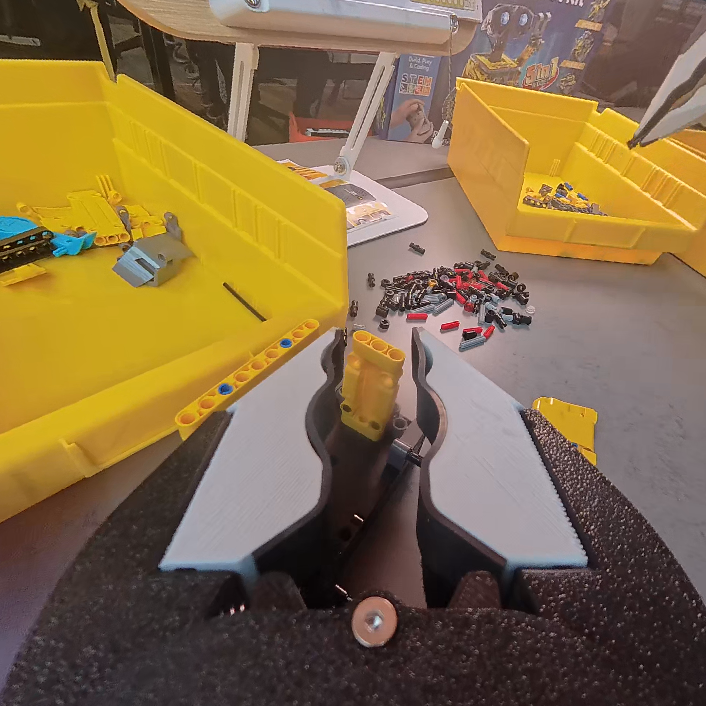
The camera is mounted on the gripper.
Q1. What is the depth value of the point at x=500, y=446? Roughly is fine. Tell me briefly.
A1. Maybe 82 mm.

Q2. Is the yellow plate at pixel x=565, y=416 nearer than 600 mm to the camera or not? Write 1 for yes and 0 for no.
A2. 1

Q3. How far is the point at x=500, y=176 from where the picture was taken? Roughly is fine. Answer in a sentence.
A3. It's roughly 392 mm from the lens.

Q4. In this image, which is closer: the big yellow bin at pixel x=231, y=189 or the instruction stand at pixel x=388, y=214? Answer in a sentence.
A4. Pretty sure it's the big yellow bin.

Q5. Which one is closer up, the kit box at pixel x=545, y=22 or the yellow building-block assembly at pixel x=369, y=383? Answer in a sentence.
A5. The yellow building-block assembly is the nearer one.

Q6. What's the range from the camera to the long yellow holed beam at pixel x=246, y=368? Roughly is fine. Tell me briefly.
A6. About 154 mm from the camera.

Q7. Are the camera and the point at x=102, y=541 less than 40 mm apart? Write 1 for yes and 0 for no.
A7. 0

